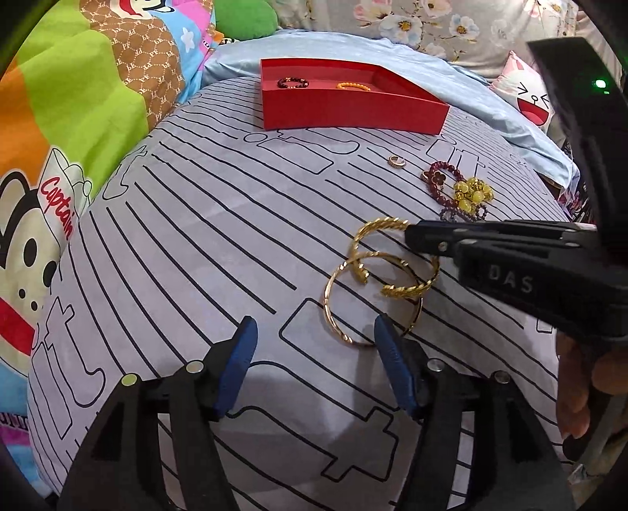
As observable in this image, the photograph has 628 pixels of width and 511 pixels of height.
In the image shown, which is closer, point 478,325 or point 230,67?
point 478,325

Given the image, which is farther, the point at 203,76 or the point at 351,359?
the point at 203,76

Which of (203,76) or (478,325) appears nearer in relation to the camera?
(478,325)

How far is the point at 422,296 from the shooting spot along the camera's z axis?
0.464ft

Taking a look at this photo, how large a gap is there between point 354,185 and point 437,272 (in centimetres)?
9.8

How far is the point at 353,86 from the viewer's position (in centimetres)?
37.3

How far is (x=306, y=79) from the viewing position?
37.8 cm

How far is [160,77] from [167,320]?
1.185 ft

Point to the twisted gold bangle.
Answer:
[408, 291]

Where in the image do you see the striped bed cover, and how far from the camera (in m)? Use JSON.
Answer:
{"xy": [196, 235], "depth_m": 0.155}

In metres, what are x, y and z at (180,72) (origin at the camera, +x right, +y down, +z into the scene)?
(-0.241, -0.331, 0.292)

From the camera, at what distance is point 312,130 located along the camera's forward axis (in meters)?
0.246

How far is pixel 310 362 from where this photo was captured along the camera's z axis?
0.380ft

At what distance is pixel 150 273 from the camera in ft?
0.440

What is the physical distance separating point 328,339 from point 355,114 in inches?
9.52

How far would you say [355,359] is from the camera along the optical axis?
118 millimetres

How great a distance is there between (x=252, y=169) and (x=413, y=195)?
14.4 cm

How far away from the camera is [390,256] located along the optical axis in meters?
0.157

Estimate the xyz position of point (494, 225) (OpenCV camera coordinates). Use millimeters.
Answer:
(113, -19, 120)
